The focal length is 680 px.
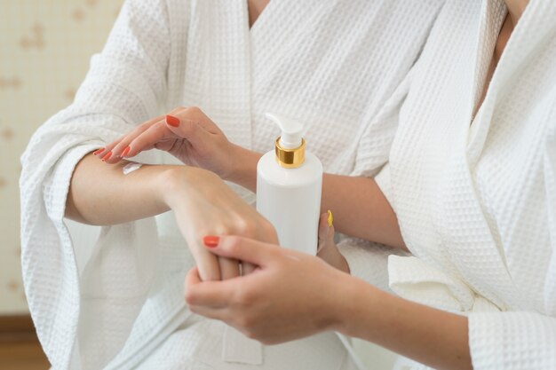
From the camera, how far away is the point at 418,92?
1.05 m

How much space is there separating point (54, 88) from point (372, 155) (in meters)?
0.90

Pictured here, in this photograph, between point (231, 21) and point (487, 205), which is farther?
point (231, 21)

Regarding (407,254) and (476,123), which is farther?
(407,254)

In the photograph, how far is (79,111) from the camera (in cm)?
103

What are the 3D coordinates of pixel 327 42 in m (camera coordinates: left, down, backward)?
(-0.08, -0.24, -1.12)

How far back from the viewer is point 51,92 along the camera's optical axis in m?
1.65

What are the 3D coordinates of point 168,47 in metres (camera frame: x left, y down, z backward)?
(0.18, -0.23, -1.12)

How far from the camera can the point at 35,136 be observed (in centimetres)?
104

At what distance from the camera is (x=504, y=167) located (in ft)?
2.99

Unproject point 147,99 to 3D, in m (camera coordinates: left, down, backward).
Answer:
(0.21, -0.14, -1.11)

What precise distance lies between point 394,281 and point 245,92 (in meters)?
0.39

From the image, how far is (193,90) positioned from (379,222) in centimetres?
37

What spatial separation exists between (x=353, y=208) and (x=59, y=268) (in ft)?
1.52

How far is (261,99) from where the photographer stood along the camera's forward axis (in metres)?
1.12

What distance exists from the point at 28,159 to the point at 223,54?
0.35 meters

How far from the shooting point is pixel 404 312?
0.78m

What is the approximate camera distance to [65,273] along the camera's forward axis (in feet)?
3.42

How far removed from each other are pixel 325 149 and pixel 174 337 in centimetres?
39

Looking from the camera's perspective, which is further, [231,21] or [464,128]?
[231,21]

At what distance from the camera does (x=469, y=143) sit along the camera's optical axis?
0.94 meters
